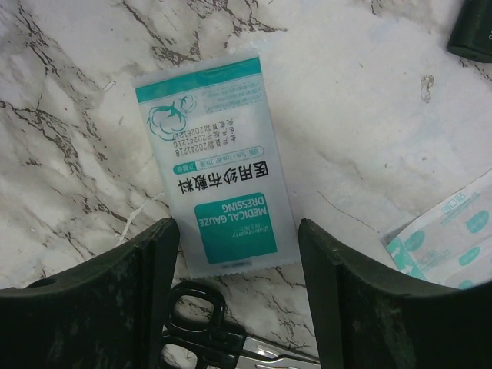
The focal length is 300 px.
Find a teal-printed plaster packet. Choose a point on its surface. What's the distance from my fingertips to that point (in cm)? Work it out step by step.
Where the fingertips would meet: pixel (236, 226), depth ≈ 14.9 cm
Teal-printed plaster packet: pixel (205, 113), depth ≈ 14.2 cm
Ahead = object depth - fingertip depth = 14.2 - 14.9 = -0.7 cm
Right of the fingertips ≈ -1.4 cm
Down from the fingertips ≈ -5.4 cm
Straight-line distance = sqrt(ahead^2 + right^2 + down^2) = sqrt((-0.7)^2 + (-1.4)^2 + (-5.4)^2) = 5.6 cm
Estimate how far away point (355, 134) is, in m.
0.141
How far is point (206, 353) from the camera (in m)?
0.163
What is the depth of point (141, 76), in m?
0.140
